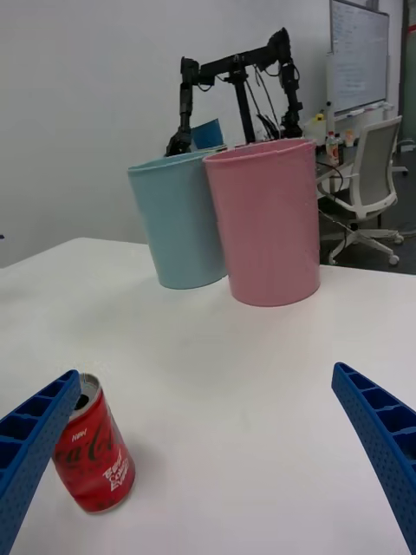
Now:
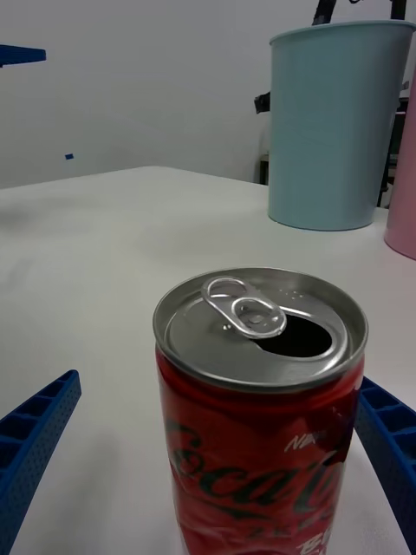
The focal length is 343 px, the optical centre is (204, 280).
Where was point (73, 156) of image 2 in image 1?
[4, 235]
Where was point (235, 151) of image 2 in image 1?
hidden
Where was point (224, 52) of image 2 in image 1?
[126, 116]
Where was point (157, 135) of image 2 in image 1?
[79, 199]
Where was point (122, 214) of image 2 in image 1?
[50, 301]
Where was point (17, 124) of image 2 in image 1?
out of view
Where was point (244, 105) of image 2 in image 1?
[154, 155]
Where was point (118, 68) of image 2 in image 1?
[31, 151]
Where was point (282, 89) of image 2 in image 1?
[139, 202]
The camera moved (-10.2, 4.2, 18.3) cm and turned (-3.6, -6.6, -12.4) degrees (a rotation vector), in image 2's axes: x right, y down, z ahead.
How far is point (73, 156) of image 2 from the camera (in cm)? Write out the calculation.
In image 1: (4, 235)
Lens distortion: small
With the camera's turn undone = (4, 235) rotated by (3.6, 6.6, 12.4) degrees = (67, 180)
Parallax in y = 180 − 156 = 24 px
Pixels from centre = 180 − 280 = -100 px
Depth = (focal length × move down − pixels from centre × move ahead) ÷ parallax = (343 × 4.2 − (-100) × 18.3) ÷ 24 = (1440.6 − (-1830)) ÷ 24 = 3270.6 ÷ 24 = 136.3 cm
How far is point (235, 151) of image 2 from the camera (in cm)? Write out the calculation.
In image 1: hidden, so can't triangulate
Estimated depth ≈ 184.2 cm
